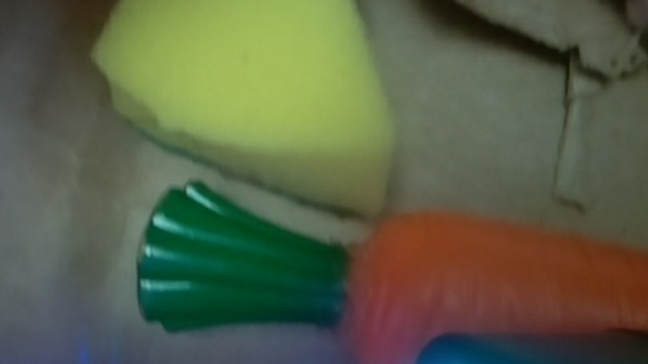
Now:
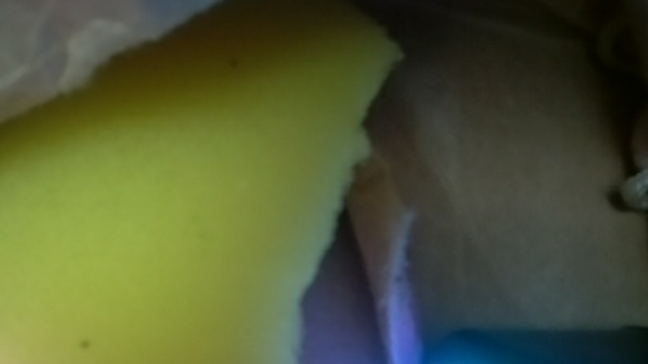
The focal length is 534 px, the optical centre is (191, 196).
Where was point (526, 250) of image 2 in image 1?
out of view
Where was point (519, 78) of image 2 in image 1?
out of view
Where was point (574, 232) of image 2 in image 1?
out of view
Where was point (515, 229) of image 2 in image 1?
out of view
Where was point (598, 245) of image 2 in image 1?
out of view
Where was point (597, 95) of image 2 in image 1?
out of view
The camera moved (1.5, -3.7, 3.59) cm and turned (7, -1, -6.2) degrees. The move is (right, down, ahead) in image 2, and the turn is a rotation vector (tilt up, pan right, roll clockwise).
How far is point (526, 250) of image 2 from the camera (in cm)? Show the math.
Same point in image 1: out of view, so can't triangulate
Estimated depth ≈ 6.4 cm
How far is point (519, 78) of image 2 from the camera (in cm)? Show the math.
Same point in image 1: out of view, so can't triangulate
Estimated depth ≈ 7.0 cm
